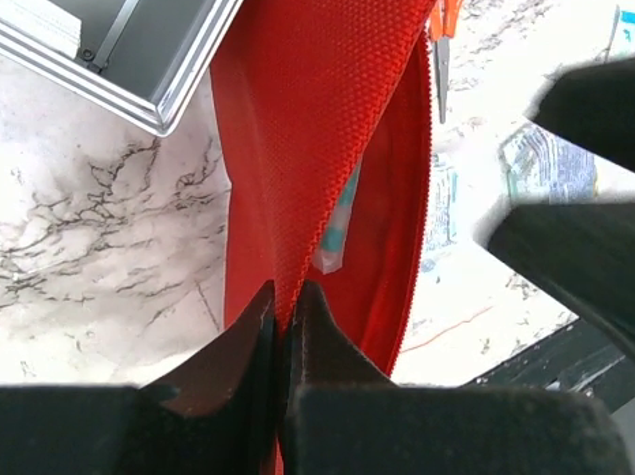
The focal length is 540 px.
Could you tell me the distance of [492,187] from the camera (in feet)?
1.075

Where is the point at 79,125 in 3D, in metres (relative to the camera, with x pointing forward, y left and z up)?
(0.211, 0.095, 0.045)

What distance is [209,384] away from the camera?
0.078 meters

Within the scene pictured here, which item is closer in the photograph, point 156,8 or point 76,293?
point 156,8

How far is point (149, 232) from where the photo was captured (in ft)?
0.781

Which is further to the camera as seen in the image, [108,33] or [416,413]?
[108,33]

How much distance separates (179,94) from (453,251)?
9.83 inches

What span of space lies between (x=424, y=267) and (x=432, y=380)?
8.7 cm

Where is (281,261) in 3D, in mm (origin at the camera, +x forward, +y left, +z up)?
(104, 7, -5)

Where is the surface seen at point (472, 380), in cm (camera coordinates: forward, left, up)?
(37.8, -10.9, -10.1)

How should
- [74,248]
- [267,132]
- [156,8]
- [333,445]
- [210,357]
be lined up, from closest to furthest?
[333,445] < [210,357] < [267,132] < [156,8] < [74,248]

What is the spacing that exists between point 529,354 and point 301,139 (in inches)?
13.82

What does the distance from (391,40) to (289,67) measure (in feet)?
0.105

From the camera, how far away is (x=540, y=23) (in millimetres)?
305

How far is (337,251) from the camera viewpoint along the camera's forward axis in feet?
0.534

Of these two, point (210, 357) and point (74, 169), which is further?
point (74, 169)

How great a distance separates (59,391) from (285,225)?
0.074 m

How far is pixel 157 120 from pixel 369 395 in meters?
0.091

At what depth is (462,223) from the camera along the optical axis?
0.325 meters

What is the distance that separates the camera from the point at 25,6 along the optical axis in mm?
100

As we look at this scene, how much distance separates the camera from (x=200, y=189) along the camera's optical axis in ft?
0.797

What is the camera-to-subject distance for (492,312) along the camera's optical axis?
365 millimetres

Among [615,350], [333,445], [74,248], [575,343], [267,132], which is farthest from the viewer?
[615,350]
